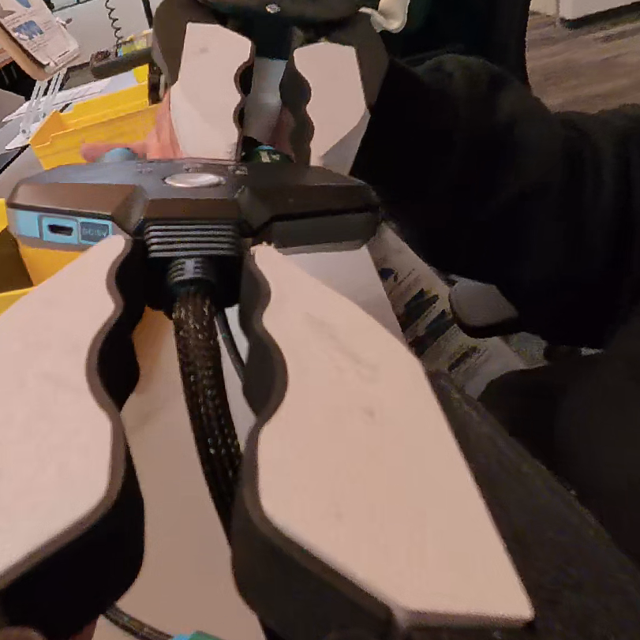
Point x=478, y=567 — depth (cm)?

7.2cm

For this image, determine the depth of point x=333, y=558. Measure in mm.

69mm

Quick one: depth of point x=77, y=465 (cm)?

7.3cm

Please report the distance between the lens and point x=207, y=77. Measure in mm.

229mm

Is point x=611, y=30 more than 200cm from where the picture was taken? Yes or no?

Yes

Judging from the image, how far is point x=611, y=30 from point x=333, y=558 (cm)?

435.5cm

